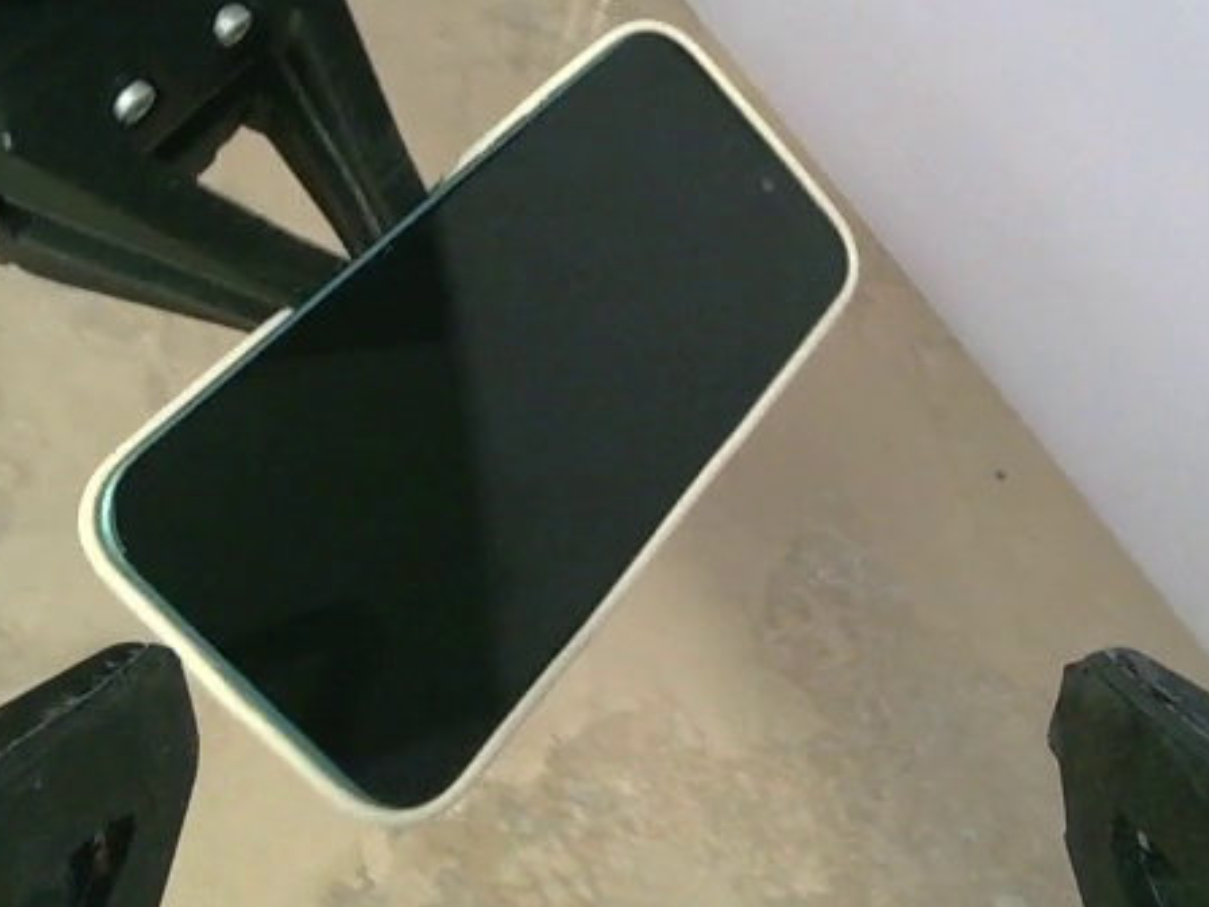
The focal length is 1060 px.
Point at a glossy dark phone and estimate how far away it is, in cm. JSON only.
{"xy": [392, 508], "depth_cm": 16.5}
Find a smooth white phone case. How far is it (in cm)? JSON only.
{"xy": [225, 684], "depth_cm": 14.9}
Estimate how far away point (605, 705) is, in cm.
44.1
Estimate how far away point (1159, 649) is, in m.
0.534
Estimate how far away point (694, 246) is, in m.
0.207
